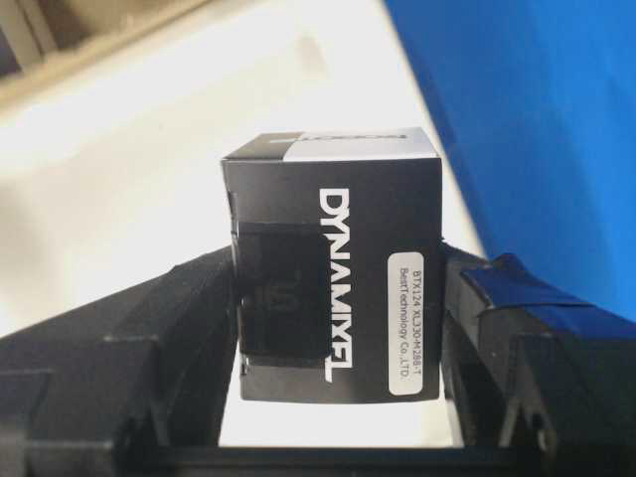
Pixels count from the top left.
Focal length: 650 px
[request] Depth of the spot at x=262, y=60 from the viewer?
[reply] 28cm
[request] Distance from camera to the spot at x=367, y=68 minus distance to the spot at x=415, y=294: what is it?
[reply] 13cm
[request] At what distance from the camera does the spot at x=508, y=285 appear?
[reply] 11cm
[request] Tell me how far into the scene the small black white-lettered box located at x=334, y=268 sits, measured from the camera.
[reply] 14cm
[request] Find the distance between the spot at x=378, y=72 and the camera.
[reply] 27cm
[request] How much distance lies between the small black white-lettered box located at x=334, y=268 and the spot at x=367, y=68, point to point?
[reply] 16cm
[request] What's farther from the viewpoint: the spot at x=333, y=259 or the spot at x=57, y=398?
[reply] The spot at x=333, y=259
